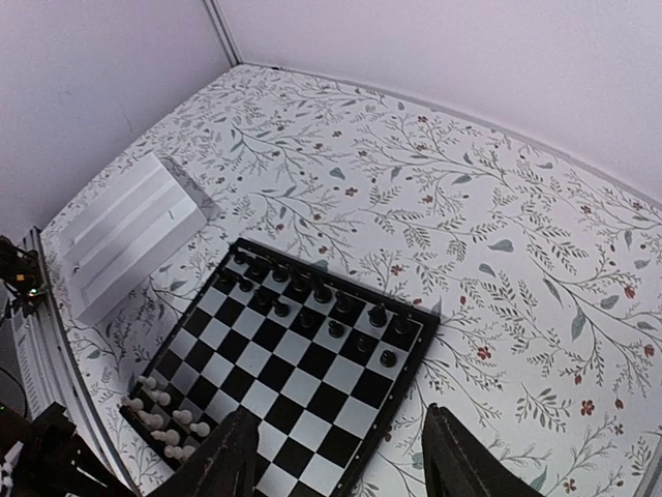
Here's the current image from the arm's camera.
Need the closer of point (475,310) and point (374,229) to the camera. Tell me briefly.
Should be point (475,310).
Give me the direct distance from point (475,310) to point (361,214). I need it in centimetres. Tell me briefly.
Roughly 19.1 centimeters.
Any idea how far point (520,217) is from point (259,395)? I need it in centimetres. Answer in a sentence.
They're about 36.9 centimeters apart.
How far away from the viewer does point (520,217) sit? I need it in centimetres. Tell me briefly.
Around 40.0 centimeters.
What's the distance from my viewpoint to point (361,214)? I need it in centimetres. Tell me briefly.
Estimated at 45.9 centimeters.
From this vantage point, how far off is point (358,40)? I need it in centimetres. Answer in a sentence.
Point (358,40) sits about 59.1 centimeters away.
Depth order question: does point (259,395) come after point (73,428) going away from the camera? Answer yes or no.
Yes
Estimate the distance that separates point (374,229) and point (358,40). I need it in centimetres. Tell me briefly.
About 39.6 centimeters, straight-line.
